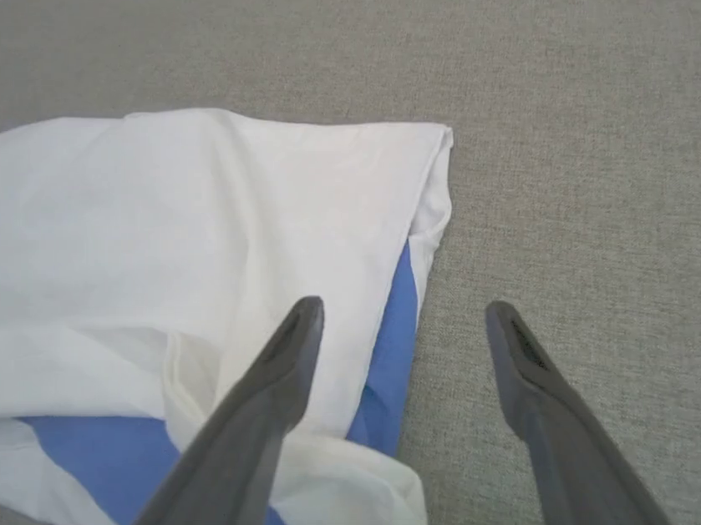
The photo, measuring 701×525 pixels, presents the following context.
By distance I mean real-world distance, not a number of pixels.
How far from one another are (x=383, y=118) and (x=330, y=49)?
0.233 feet

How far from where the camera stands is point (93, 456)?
6.33 inches

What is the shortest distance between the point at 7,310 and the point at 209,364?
10.3 cm

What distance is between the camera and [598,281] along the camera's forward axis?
0.147 metres

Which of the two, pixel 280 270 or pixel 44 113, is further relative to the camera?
pixel 44 113

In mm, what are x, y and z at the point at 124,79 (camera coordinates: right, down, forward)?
(-151, -123, 290)

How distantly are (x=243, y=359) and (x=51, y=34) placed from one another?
37.2cm

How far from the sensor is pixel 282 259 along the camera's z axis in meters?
0.170

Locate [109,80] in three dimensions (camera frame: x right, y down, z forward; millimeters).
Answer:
(-162, -123, 293)

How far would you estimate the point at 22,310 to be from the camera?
0.611 feet

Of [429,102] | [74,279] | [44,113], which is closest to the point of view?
[74,279]

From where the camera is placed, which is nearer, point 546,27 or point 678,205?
point 678,205

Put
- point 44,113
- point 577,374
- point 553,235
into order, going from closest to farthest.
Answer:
point 577,374 < point 553,235 < point 44,113

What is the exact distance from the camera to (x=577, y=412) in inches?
2.71

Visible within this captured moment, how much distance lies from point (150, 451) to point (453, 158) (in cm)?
17.2

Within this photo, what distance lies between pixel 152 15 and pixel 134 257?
24.7 centimetres

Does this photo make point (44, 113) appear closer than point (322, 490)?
No

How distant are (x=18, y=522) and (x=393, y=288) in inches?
7.82

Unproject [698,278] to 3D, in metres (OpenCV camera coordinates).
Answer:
(0.127, 0.006, 0.138)

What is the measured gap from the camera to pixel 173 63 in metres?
0.284

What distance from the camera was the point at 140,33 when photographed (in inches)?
12.47

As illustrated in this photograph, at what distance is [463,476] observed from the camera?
0.137 metres

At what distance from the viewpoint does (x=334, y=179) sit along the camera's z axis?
0.185 meters
